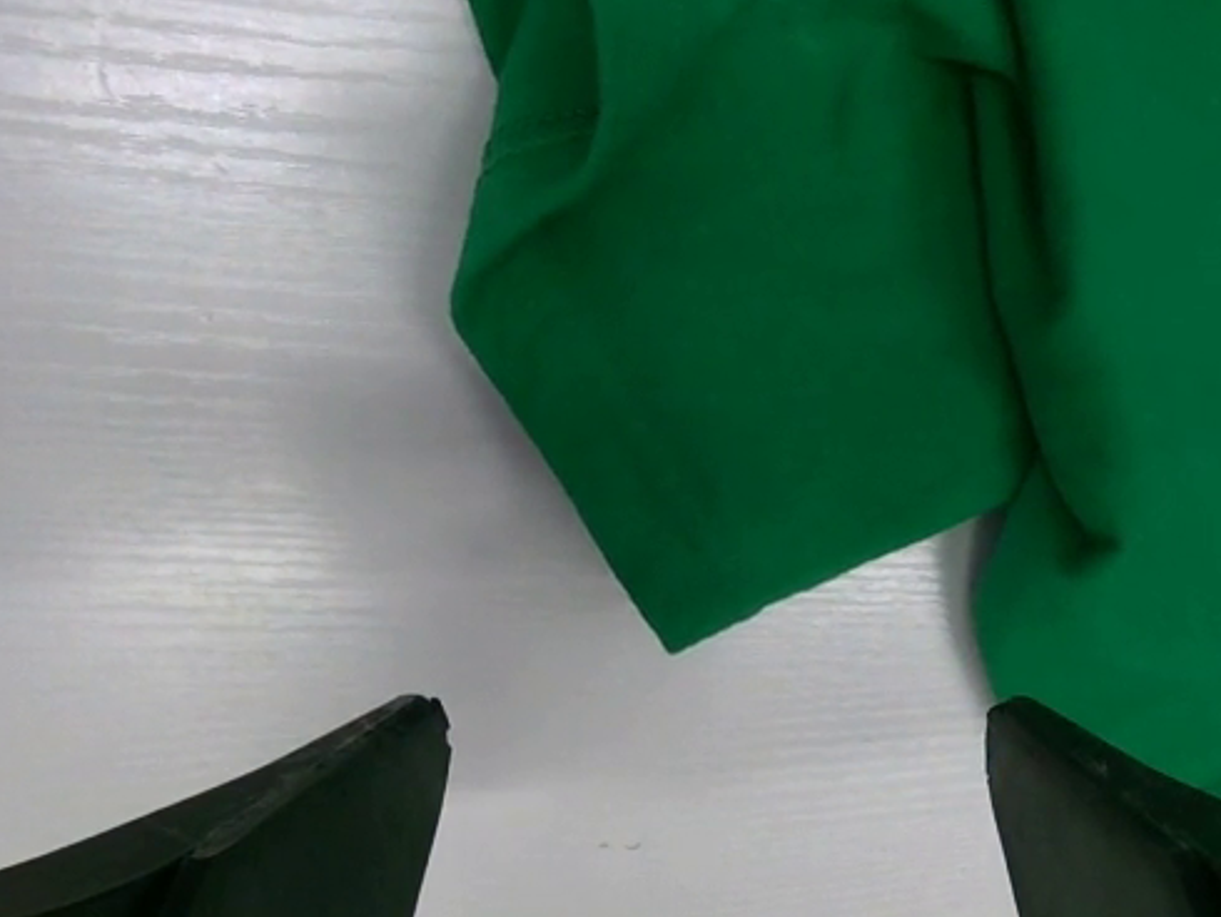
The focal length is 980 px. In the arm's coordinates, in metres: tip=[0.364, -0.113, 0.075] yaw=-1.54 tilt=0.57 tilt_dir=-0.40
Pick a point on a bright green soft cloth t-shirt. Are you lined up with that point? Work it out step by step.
Bright green soft cloth t-shirt: at (1154, 275)
Going straight down, the gripper lands at: (666, 607)
Error right in the picture ≈ 0.102 m
Error up in the picture ≈ 0.059 m
Picture right, in the arm's axes = (cos(yaw), sin(yaw)) = (cos(-1.54), sin(-1.54)) = (0.031, -1.000)
Picture up, in the arm's axes = (-sin(yaw), cos(yaw)) = (1.000, 0.031)
Move = error right * picture right + error up * picture up = 0.102 * (0.031, -1.000) + 0.059 * (1.000, 0.031) = (0.062, -0.100) m
New position = tip + move = (0.364, -0.113) + (0.062, -0.100) = (0.426, -0.213) m
Length of the move = sqrt(0.062^2 + (-0.100)^2) = 0.118 m
Lined up (within 0.02 m)? 0.118 >= 0.02, so no
